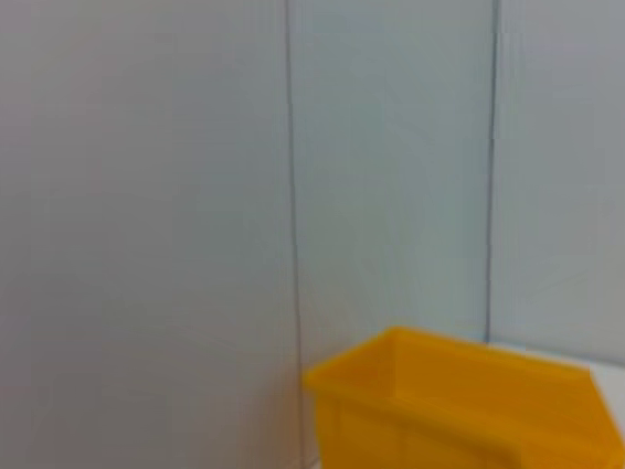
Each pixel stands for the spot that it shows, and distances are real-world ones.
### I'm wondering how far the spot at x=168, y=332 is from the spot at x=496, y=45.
From the spot at x=496, y=45 to the spot at x=168, y=332 it is 60.5cm.

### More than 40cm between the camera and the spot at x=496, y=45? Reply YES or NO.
YES

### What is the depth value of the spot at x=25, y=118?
Seen from the camera, the spot at x=25, y=118 lies at a depth of 39.2cm.

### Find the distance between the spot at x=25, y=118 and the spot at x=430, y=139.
Straight-line distance, the spot at x=25, y=118 to the spot at x=430, y=139: 49.0cm.

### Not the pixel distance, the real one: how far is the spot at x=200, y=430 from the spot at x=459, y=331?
The distance separating the spot at x=200, y=430 and the spot at x=459, y=331 is roughly 45.3cm.

